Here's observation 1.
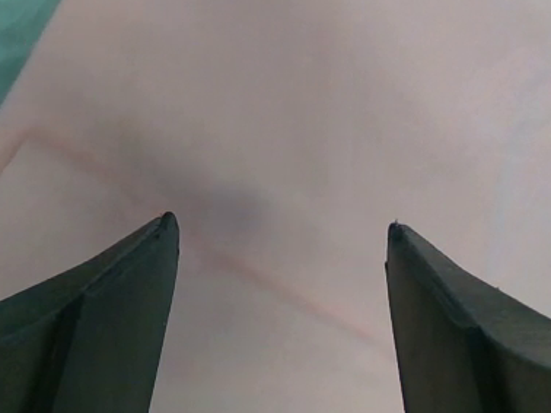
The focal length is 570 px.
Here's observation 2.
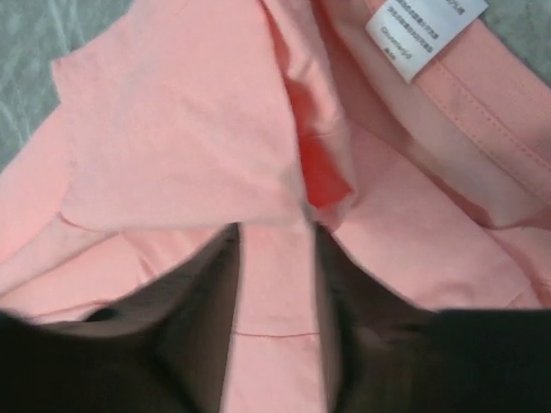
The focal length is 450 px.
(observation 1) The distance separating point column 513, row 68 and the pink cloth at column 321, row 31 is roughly 12 centimetres.
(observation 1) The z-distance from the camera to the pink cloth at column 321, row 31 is 23 centimetres.
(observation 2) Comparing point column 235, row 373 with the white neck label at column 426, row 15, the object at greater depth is point column 235, row 373.
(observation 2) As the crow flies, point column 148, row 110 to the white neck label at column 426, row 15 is 13 centimetres.
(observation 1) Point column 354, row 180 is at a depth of 26 centimetres.
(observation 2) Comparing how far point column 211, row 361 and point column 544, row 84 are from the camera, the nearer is point column 211, row 361.
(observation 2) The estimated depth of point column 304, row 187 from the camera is 16 centimetres.
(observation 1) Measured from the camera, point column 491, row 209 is 31 centimetres away.
